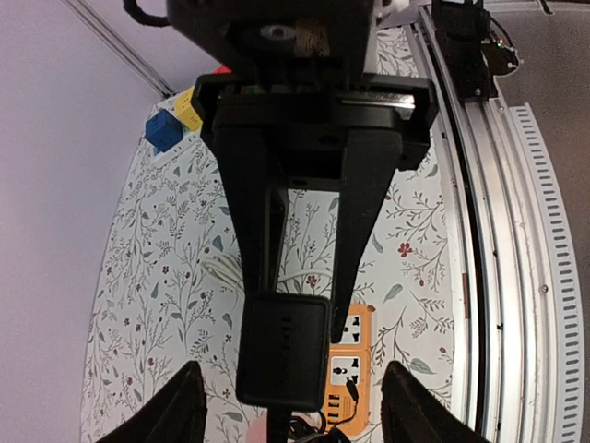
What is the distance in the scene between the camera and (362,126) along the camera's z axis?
0.105 metres

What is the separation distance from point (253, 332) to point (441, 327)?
1.057 ft

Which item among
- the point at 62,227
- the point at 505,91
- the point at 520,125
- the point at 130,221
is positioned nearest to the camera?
the point at 520,125

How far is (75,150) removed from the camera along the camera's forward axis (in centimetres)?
59.3

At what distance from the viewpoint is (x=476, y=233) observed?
36.2cm

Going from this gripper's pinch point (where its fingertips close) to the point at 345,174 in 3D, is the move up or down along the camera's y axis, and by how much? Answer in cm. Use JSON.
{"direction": "up", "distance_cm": 6.7}

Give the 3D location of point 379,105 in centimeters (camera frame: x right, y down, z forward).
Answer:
(3.2, -4.1, 10.8)

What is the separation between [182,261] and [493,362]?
504mm

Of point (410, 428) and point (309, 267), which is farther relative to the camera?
point (309, 267)

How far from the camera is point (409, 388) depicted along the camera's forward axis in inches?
2.91

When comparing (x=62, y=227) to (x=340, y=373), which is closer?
(x=340, y=373)

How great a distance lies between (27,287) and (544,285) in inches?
33.41

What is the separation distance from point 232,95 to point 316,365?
0.328 feet

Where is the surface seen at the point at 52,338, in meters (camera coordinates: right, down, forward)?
(-0.500, 0.251, 0.489)

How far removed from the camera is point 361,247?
10.8 centimetres

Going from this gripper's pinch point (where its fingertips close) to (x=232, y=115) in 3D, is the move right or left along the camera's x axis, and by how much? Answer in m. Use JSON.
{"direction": "left", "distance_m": 0.023}

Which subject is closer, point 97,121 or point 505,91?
point 505,91

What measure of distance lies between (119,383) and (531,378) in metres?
0.666

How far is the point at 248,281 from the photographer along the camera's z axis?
0.115 meters

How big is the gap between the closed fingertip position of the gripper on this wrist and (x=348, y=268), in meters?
0.043

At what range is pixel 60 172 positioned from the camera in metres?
0.557

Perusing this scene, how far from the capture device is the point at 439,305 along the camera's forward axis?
0.341 m

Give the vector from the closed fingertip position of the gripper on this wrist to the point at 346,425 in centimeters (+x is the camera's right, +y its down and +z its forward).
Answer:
(6.1, 18.2, 20.8)

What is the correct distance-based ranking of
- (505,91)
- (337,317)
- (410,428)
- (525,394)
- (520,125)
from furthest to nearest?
(505,91), (520,125), (525,394), (337,317), (410,428)

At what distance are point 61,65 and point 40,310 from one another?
0.552m

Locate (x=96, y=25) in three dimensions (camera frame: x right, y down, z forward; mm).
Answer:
(-513, -502, 607)

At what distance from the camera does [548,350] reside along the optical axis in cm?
25.9
